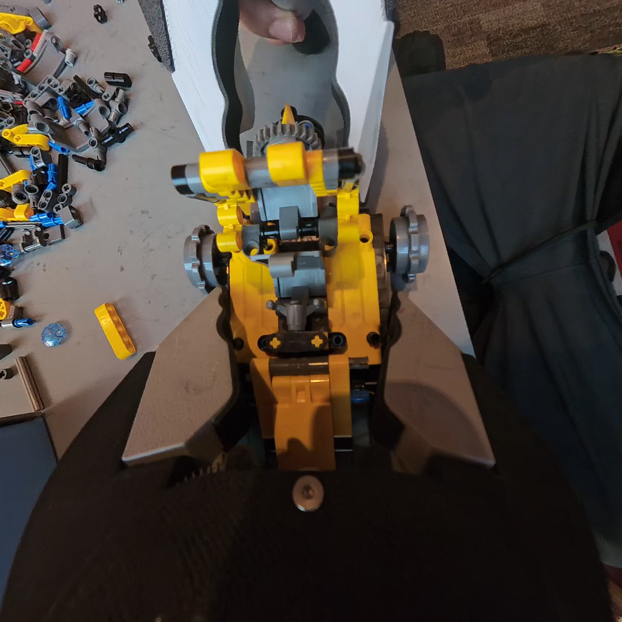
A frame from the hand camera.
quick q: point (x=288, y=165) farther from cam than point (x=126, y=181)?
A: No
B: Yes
A
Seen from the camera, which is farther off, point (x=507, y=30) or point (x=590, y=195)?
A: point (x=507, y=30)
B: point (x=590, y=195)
A
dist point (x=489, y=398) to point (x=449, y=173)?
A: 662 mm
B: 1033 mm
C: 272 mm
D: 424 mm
C
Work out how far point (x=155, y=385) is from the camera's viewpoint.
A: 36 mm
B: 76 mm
B
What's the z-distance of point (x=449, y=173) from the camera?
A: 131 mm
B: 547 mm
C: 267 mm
C
